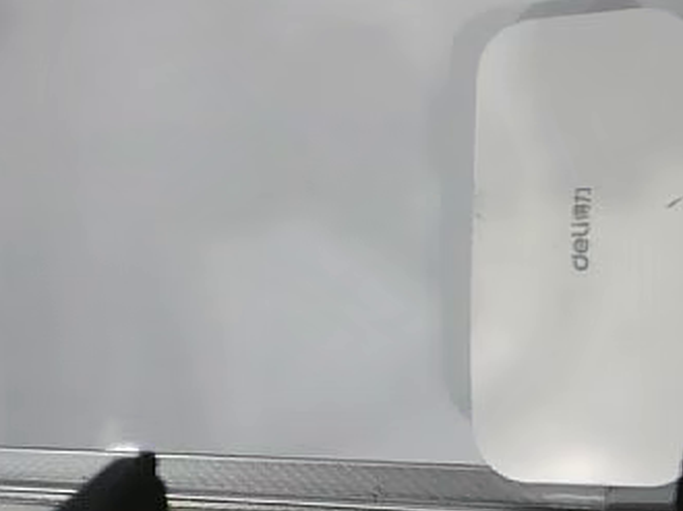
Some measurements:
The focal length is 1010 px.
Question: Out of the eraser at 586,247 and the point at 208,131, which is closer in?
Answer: eraser at 586,247

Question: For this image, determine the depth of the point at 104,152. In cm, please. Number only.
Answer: 36.4

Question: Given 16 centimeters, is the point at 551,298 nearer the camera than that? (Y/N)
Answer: N.

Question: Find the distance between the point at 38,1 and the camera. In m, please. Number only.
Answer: 0.387

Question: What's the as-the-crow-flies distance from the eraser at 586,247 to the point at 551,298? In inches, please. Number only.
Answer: 0.7

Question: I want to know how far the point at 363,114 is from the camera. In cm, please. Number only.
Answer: 33.2

